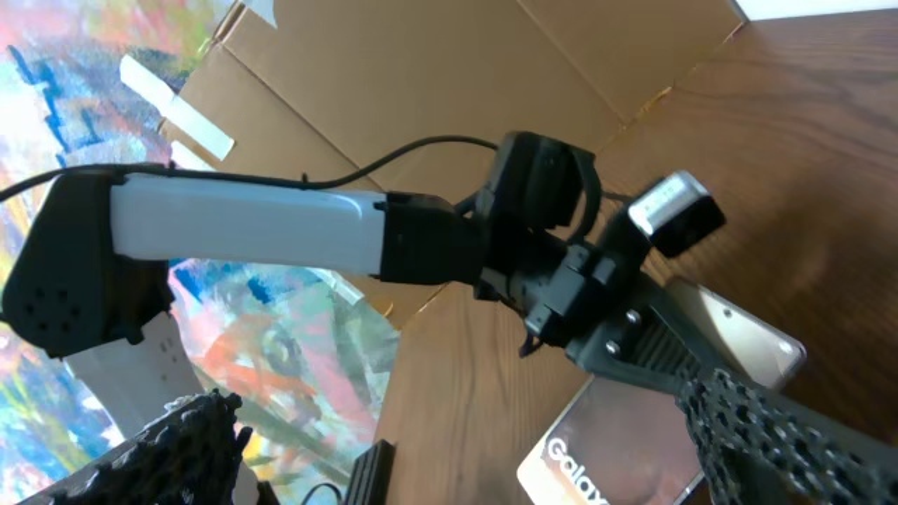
> Determine the lateral and vertical displacement of the end effector required to align it with the phone at [612, 456] in the end effector's frame. Tell me briefly.
Move the gripper 95 millimeters right and 142 millimeters down.
> Does the TCP fall short of the phone at [612, 456] after 50 millimeters along its heading? (yes/no)
yes
